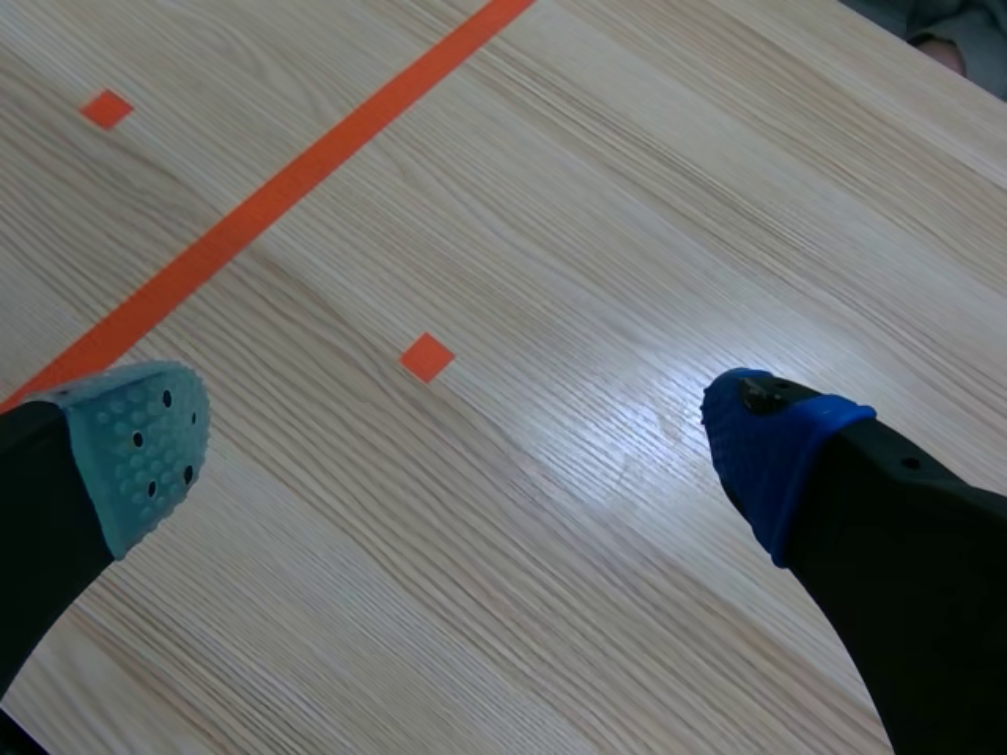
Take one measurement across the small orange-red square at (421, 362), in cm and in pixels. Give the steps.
Actual size ≈ 1.9 cm
Edge pixels: (412, 372), (440, 344)
Apparent size = √((440 - 412)² + (372 - 344)²) = 40 px
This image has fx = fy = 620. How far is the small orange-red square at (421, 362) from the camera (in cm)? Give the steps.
Depth = focal length × actual size / apparent size = 620 × 1.9 / 40 = 29.4 cm
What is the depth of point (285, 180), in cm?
32.3
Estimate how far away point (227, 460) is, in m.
0.27
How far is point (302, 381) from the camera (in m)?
0.29
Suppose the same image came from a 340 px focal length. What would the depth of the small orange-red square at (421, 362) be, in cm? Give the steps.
Depth = focal length × actual size / apparent size = 340 × 1.9 / 40 = 16.1 cm
